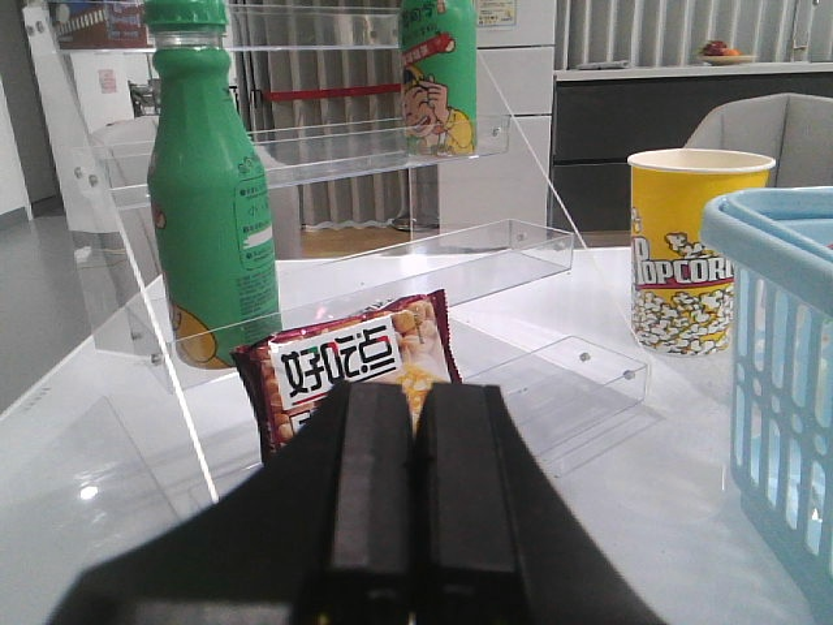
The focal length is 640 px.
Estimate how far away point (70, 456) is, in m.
0.48
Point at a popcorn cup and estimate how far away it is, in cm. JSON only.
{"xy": [683, 280], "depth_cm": 57.0}
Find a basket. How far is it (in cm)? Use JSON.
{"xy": [773, 233], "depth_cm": 30.6}
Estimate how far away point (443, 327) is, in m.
0.42
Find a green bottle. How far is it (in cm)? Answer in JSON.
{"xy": [206, 179], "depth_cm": 34.8}
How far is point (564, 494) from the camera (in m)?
0.42
